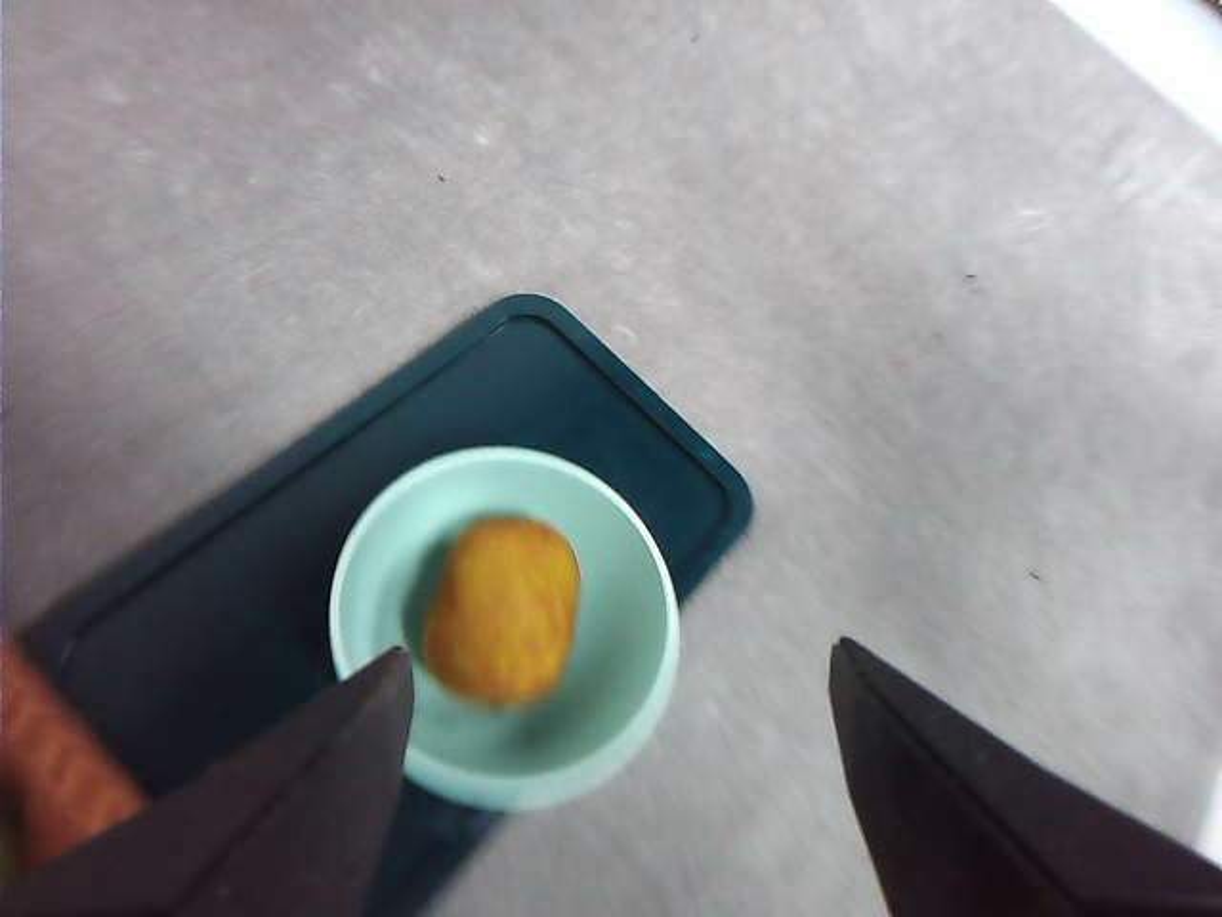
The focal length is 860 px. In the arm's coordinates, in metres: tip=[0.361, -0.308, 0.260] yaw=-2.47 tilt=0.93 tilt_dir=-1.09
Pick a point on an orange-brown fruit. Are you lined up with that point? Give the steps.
Orange-brown fruit: pixel (499, 608)
Where the gripper would land if lowered straight down: (469, 867)
Error right in the image ≈ -0.002 m
Error up in the image ≈ 0.077 m
Image right, in the arm's axes = (cos(yaw), sin(yaw)) = (cos(-2.47), sin(-2.47)) = (-0.783, -0.622)
Image up, in the arm's axes = (-sin(yaw), cos(yaw)) = (0.622, -0.783)
Move = error right * image right + error up * image up = -0.002 * (-0.783, -0.622) + 0.077 * (0.622, -0.783) = (0.049, -0.059) m
Goal = tip + move = (0.361, -0.308) + (0.049, -0.059) = (0.410, -0.367) m
Length of the move = sqrt(0.049^2 + (-0.059)^2) = 0.077 m
Lined up (within 0.02 m)? 0.077 >= 0.02, so no
